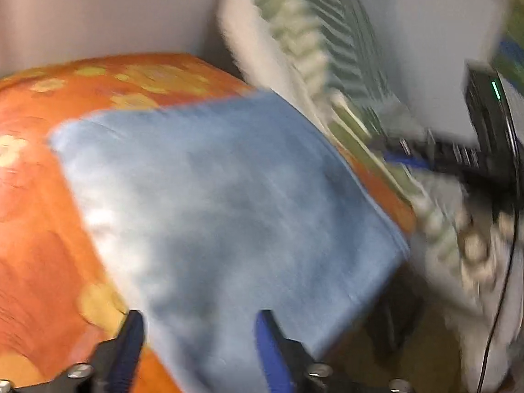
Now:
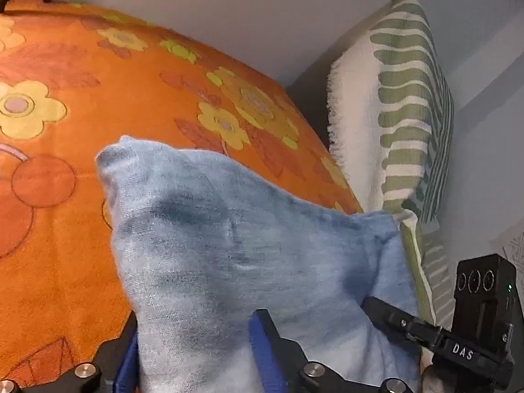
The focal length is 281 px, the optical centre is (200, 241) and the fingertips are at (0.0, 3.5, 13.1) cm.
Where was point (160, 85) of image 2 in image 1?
[81, 101]
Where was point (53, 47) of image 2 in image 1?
[4, 112]
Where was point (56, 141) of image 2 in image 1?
[27, 157]
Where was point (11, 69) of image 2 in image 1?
out of view
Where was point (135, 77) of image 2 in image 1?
[62, 104]
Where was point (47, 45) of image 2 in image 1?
[0, 113]
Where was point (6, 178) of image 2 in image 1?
[8, 183]
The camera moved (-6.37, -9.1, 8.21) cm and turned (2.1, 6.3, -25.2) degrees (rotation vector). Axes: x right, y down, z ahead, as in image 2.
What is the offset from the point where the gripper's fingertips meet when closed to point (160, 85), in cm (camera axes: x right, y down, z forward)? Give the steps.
Same point in image 1: (81, 101)
Lens distortion: too large to triangulate
Depth by eye: about 23.5 cm
Right of the camera: about -3.7 cm
Down from the camera: about -14.7 cm
Offset = (right, down, depth) - fingertips = (-3.7, -14.7, 23.5) - (0.0, 3.5, 13.1) = (-3.7, -18.2, 10.4) cm
Is that point where the fingertips would close? no
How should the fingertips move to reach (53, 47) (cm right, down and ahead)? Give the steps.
Same point in image 1: (4, 112)
Lens distortion: too large to triangulate
Depth by eye: about 18.2 cm
Right of the camera: about -13.2 cm
Down from the camera: about -17.5 cm
Offset = (right, down, depth) - fingertips = (-13.2, -17.5, 18.2) - (0.0, 3.5, 13.1) = (-13.2, -21.0, 5.1) cm
Is that point where the fingertips would close? no
